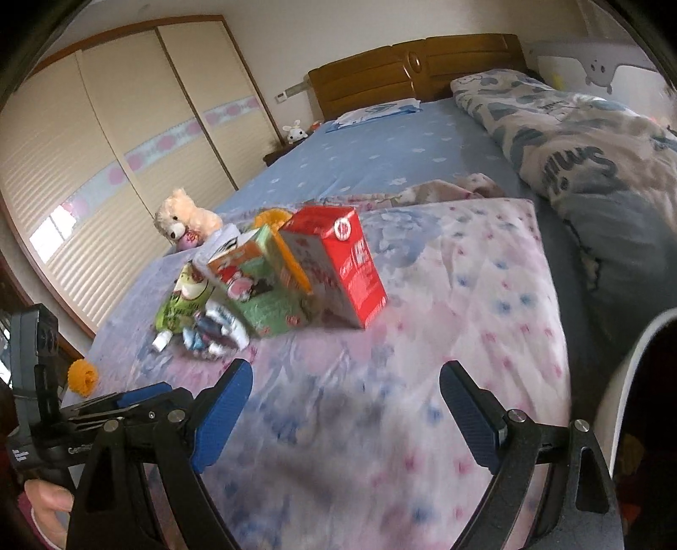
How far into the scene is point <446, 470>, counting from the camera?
about 10 centimetres

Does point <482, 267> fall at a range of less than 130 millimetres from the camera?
nope

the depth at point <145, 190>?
about 117 centimetres

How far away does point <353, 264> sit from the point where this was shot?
about 16 centimetres

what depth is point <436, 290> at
about 19 centimetres

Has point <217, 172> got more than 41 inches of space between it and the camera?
yep

